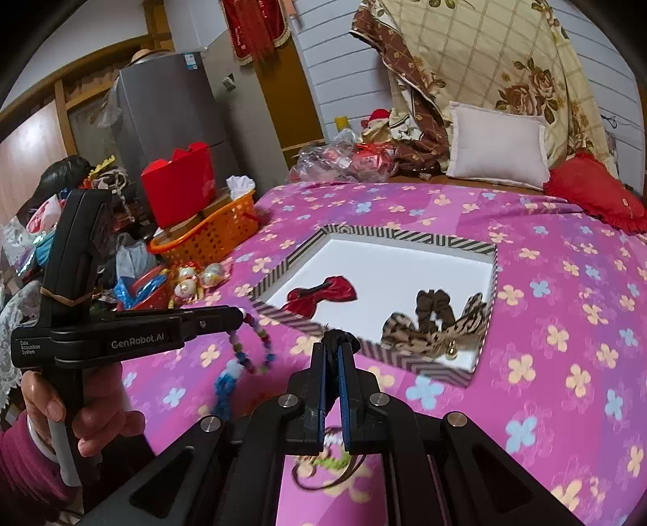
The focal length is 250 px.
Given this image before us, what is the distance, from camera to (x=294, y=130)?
1261mm

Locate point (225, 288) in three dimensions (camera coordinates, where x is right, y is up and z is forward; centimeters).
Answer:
(-20.5, -0.2, 48.6)

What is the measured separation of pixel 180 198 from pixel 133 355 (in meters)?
0.534

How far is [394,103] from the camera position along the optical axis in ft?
2.785

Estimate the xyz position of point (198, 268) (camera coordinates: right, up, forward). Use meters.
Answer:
(-0.297, 0.046, 0.531)

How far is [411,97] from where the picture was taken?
0.723m

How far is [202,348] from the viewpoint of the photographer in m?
0.362

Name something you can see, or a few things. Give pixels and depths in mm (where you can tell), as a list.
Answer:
- black scrunchie (337,338): 132 mm
- bracelet (250,344)

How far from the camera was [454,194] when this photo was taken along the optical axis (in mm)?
553

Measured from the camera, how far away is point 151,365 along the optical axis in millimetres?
358

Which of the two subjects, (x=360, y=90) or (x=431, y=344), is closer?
(x=431, y=344)

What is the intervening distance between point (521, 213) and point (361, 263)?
1.277 feet

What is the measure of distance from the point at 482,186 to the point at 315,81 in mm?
1021

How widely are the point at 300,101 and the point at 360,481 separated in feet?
5.056

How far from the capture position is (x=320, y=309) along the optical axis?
0.361m

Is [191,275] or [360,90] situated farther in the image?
[360,90]

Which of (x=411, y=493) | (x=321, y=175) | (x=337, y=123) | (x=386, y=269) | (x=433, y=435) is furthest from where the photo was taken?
(x=337, y=123)

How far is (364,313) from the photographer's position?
0.333 m
